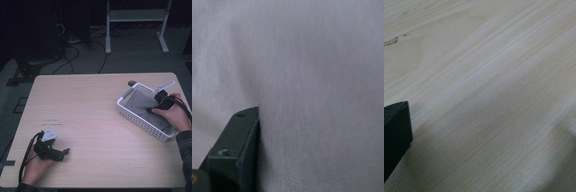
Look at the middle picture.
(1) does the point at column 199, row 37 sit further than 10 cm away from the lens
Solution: Yes
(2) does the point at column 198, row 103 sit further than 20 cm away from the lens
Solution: No
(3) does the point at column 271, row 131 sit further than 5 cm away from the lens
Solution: Yes
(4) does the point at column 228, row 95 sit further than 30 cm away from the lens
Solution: No
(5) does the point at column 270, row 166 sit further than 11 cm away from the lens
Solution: No
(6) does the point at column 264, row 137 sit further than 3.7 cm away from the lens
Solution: Yes
